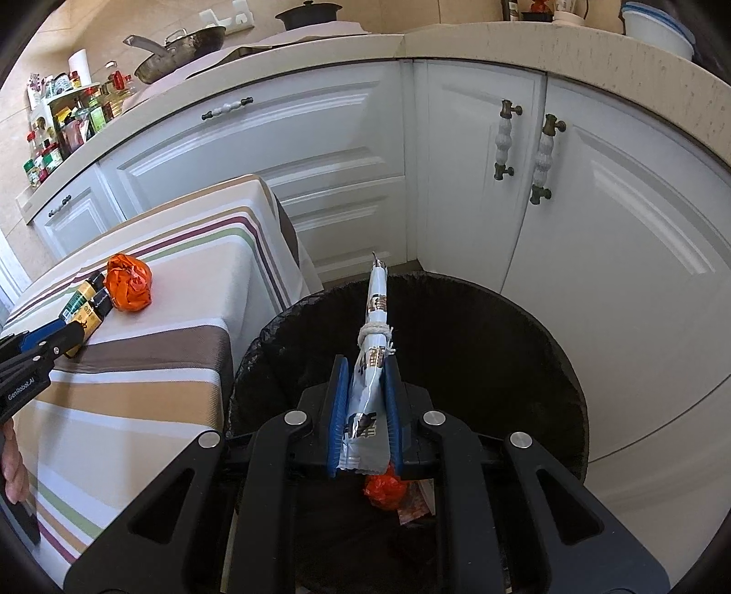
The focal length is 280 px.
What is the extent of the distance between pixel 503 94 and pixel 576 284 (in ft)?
0.904

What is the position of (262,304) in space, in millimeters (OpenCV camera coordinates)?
(-90, 8, 232)

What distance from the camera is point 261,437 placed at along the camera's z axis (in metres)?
0.067

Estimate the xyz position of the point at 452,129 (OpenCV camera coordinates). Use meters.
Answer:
(0.165, -0.316, 0.456)

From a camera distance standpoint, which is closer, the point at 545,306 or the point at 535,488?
the point at 535,488

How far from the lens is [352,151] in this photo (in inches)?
24.44

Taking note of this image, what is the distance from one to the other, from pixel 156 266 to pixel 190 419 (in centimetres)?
16.7

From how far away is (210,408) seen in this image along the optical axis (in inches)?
4.56

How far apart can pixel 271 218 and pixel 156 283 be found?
0.524 ft

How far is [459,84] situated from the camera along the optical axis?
366 mm

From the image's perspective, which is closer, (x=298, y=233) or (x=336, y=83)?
(x=336, y=83)

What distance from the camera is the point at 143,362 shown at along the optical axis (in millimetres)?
133

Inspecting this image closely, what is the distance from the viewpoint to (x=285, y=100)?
48.7cm

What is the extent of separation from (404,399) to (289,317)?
0.163 meters

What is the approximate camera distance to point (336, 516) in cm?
22.4

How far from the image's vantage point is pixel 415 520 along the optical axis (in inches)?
9.30

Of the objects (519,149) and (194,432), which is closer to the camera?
(194,432)
